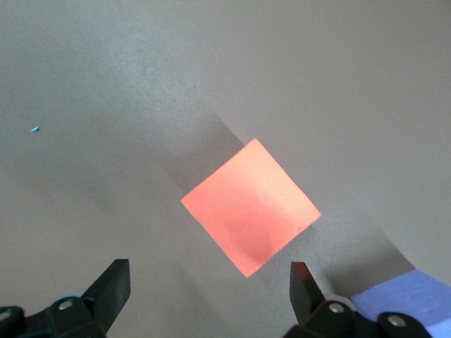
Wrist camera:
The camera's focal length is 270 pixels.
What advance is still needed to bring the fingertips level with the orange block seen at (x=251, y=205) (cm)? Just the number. 0.9
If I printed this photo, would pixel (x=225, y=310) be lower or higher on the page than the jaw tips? Lower.
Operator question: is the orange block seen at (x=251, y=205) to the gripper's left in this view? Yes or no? No.
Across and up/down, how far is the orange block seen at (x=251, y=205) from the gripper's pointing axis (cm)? right 2.5; up 4.1
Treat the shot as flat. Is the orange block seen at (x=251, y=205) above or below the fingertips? Above.
